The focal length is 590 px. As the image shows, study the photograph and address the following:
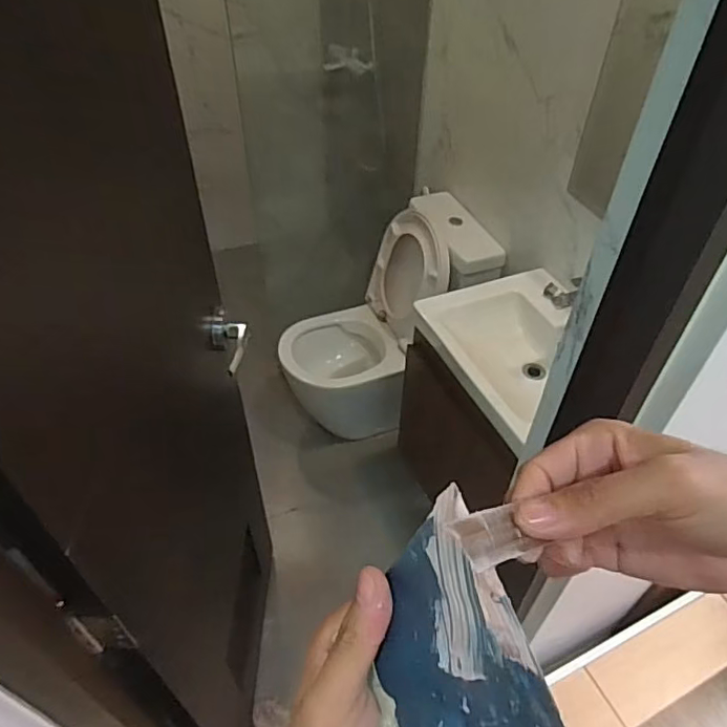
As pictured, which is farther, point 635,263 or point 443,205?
point 443,205

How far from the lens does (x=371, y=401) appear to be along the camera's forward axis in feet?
6.865

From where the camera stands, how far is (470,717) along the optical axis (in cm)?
22.8

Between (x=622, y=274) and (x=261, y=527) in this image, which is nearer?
(x=622, y=274)

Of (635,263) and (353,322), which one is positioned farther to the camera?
(353,322)

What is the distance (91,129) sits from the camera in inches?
27.35

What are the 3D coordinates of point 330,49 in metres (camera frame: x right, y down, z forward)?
(-0.107, -1.161, 2.408)

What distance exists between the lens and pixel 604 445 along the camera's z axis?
10.43 inches

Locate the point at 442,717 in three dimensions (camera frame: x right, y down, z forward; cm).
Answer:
(3.4, 15.2, 23.6)

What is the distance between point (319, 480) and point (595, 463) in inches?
74.41

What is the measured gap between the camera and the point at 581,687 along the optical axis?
50.02 inches

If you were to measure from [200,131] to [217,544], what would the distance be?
6.393 ft

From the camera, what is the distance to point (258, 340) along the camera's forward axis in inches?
89.92

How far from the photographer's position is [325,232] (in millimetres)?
2786

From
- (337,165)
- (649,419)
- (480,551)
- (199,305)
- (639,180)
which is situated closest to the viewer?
(480,551)

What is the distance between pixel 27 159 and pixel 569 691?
140.2 centimetres

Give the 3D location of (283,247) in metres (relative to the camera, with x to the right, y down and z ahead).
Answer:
(-0.271, -0.399, 2.197)

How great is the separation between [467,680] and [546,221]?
157.7cm

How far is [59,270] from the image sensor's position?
2.061 ft

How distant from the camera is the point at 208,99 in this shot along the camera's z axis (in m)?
2.607

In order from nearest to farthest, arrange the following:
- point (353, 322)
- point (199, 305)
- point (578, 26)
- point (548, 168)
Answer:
point (199, 305) < point (578, 26) < point (548, 168) < point (353, 322)

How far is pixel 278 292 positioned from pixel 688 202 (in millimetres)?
1805

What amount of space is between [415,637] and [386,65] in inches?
92.83
